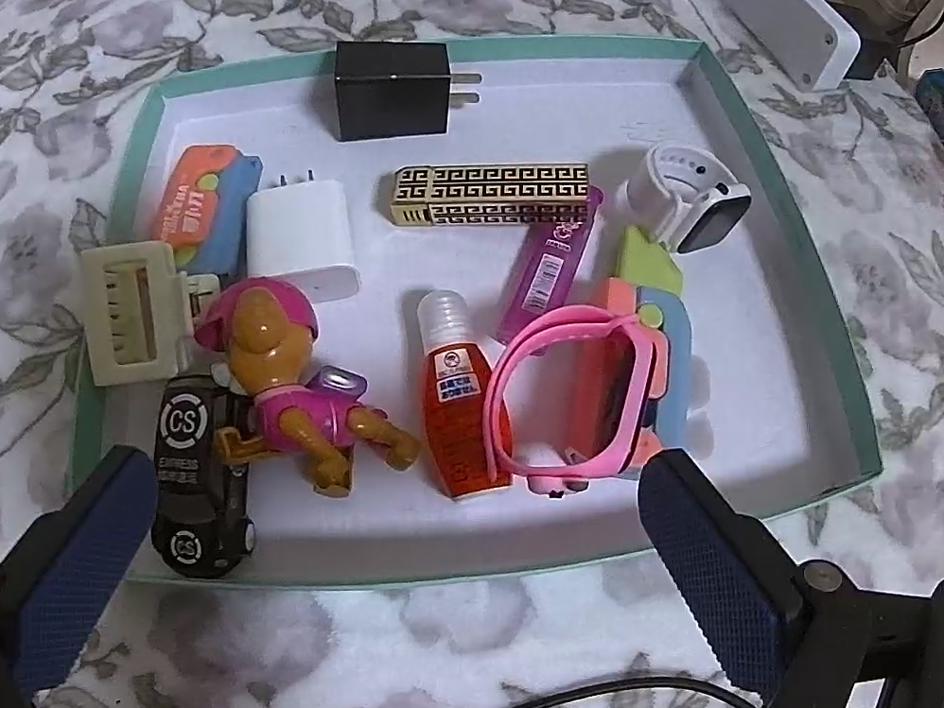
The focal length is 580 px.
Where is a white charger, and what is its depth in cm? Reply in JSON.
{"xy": [303, 234], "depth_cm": 21.6}
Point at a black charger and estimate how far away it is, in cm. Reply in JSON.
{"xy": [392, 89], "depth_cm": 24.4}
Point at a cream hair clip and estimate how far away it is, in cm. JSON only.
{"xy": [126, 319], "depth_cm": 19.6}
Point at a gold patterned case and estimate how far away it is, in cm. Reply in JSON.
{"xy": [492, 191], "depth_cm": 22.5}
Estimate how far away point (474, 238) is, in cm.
24.1
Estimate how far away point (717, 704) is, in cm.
14.3
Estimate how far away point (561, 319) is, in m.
0.182
